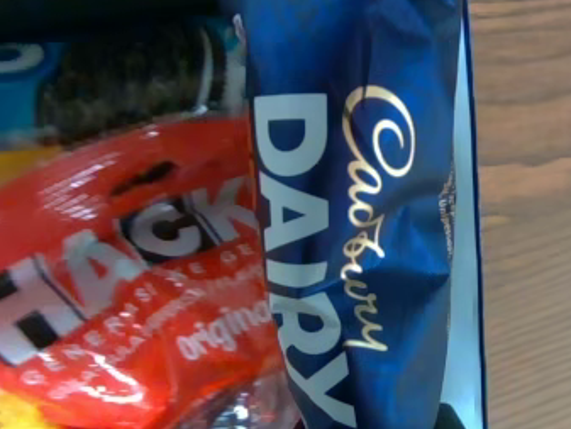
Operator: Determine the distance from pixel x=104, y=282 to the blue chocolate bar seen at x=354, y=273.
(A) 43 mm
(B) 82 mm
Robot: (B) 82 mm
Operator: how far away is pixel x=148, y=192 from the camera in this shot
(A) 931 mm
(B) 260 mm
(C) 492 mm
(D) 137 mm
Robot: (D) 137 mm
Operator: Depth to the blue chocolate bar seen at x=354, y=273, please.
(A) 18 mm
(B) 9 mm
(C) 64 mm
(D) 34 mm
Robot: (C) 64 mm
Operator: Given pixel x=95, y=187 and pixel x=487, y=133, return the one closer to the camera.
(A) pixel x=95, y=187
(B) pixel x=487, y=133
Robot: (A) pixel x=95, y=187
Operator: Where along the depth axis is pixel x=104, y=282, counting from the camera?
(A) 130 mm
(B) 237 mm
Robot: (A) 130 mm
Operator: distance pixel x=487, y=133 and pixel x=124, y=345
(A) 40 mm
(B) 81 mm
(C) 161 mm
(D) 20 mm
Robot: (C) 161 mm
